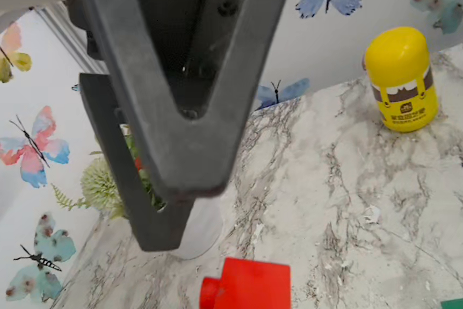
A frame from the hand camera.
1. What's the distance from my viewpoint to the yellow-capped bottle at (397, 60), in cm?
45 cm
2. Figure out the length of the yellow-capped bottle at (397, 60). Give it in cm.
13 cm
